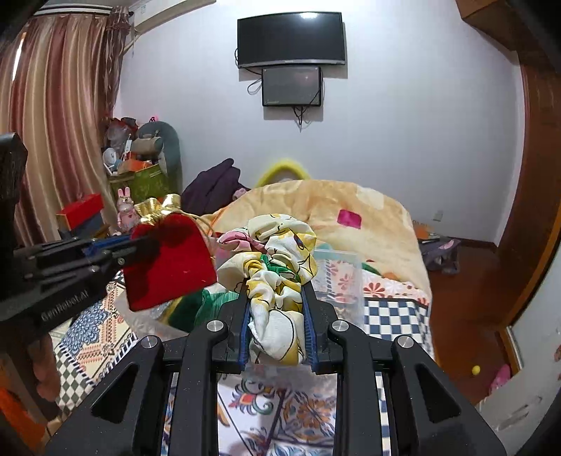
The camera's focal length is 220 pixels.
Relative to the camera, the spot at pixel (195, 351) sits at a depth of 6 centimeters.
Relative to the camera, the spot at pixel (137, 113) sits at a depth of 154 centimeters.
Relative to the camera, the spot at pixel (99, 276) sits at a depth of 9 centimeters.
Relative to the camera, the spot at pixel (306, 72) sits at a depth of 111 centimeters.
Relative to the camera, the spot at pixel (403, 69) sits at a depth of 96 centimeters.
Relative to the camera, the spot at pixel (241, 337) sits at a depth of 8 centimeters.
